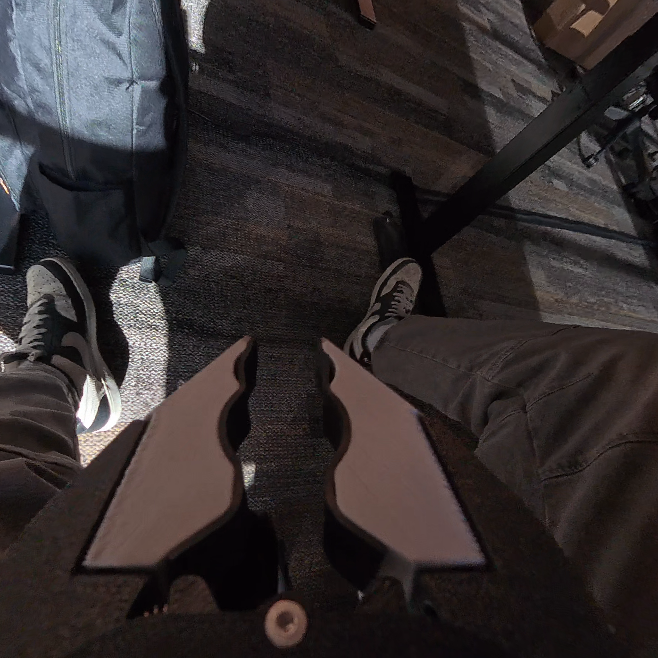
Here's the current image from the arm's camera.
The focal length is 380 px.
Query: For this photo, is the carpet at (279, 199) or the point at (485, 8) closer to the camera?
Result: The carpet at (279, 199) is closest.
Query: For this photo, is the point at (259, 358) or the point at (316, 203) closer to the camera?
Result: The point at (259, 358) is closest.
Query: For this photo, is the point at (300, 376) or the point at (359, 295) closer to the camera?
Result: The point at (300, 376) is closest.
Query: What distance is the point at (633, 424) from the camera at?
Result: 37 centimetres.
Query: Any idea how far the carpet at (279, 199) is from the point at (359, 295)?
Result: I'd say 33 centimetres.
